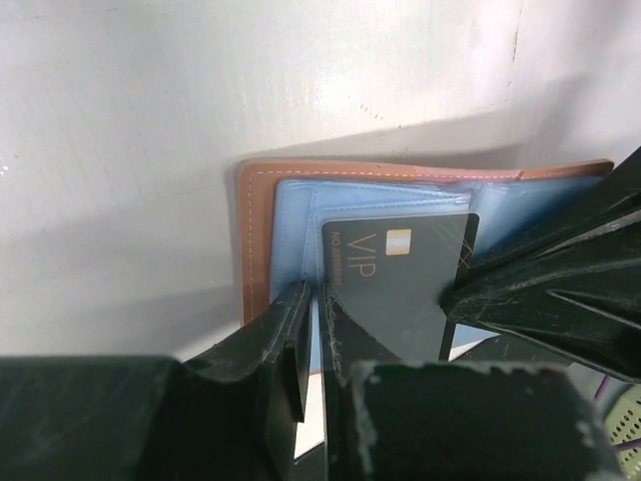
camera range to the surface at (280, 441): 86 millimeters
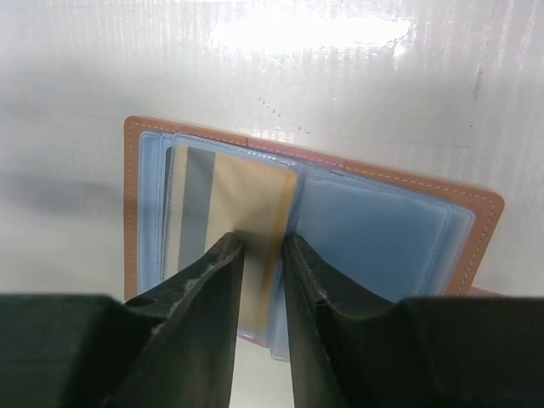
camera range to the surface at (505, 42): 110 millimeters
